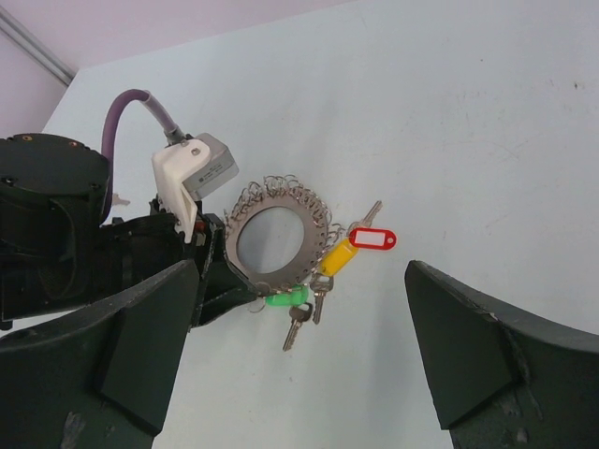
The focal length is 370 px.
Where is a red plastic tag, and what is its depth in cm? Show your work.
Pixel: (362, 238)
Edges: (349, 237), (396, 240)
Span in the image = √((396 - 349)² + (240 - 237)²) = 47 px
Real span ≈ 4.8 cm
Distance = focal length × real span / span in the image = 370 × 4.8 / 47 = 37.8 cm
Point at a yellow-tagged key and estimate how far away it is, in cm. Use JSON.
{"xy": [343, 252], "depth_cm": 38.1}
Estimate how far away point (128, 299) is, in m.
0.10
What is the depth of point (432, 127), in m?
0.41
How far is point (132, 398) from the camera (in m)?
0.10
